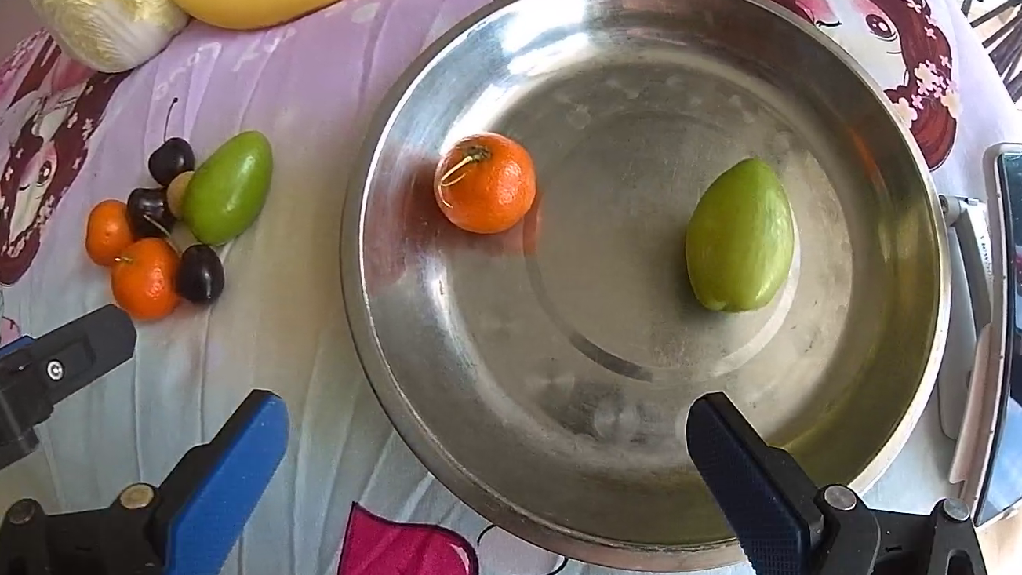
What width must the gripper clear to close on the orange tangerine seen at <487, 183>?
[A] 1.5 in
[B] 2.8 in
A

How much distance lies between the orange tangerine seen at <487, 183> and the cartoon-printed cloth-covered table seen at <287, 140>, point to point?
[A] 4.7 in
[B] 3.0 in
A

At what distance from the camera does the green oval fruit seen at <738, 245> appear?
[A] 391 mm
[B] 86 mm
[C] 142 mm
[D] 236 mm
C

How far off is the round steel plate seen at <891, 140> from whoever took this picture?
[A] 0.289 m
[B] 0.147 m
B

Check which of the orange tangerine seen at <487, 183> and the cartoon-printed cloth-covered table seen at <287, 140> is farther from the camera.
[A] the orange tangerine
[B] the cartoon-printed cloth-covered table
B

